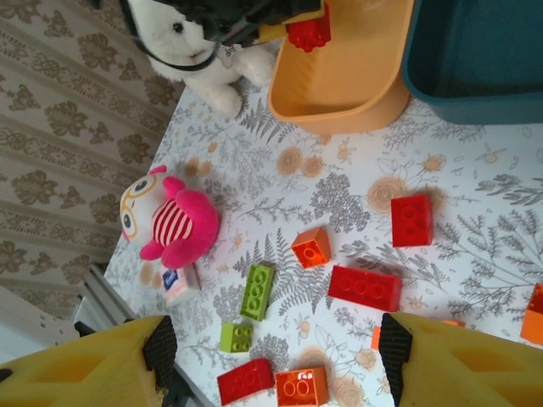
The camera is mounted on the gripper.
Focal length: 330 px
> Fill the blank with right or left so the sentence is incorrect for the camera view: 'The gripper is not to the ___ of the lime green brick at (234, 334).'
right
> Would turning the camera left swing it away from or toward the dark teal tub at (472, 64)?
away from
> With the camera's rightward direction counted as positive, is the sideways correction the gripper needs to line up with the lime green brick at (234, 334) positive or negative?
negative
